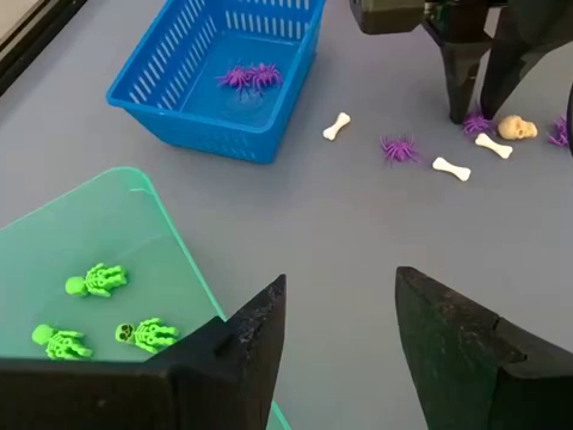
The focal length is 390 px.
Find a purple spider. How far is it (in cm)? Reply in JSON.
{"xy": [400, 149], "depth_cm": 27.3}
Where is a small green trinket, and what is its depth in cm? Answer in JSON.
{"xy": [105, 278], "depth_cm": 23.7}
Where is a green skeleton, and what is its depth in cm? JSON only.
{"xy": [153, 336], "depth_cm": 21.7}
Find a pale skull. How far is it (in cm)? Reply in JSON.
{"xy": [516, 129], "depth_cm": 26.6}
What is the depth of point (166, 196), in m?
0.273
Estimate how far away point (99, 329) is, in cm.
23.3
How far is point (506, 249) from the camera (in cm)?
23.9
